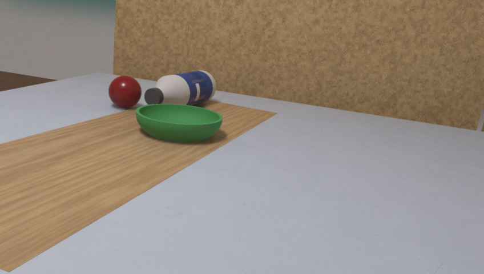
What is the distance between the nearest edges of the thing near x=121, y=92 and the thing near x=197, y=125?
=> 0.08 metres
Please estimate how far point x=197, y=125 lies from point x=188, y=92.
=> 0.20 metres
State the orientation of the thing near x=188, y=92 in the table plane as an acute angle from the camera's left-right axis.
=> 68°
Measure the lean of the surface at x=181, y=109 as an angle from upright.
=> 9°
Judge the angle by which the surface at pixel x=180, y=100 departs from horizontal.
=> 78°
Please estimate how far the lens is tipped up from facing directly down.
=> 75°
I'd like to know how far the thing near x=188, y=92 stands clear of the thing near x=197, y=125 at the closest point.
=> 0.03 metres
